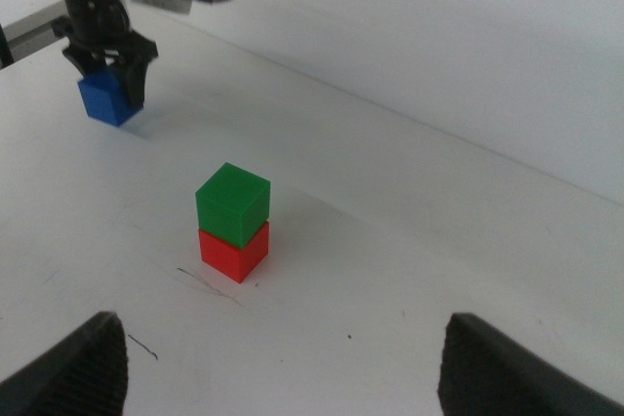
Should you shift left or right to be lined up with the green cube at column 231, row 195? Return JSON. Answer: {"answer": "left"}
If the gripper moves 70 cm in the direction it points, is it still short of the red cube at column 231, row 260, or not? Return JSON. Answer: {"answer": false}
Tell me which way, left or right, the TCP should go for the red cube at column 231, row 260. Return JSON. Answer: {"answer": "left"}
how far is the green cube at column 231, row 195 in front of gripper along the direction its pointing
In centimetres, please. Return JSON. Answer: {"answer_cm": 34.1}
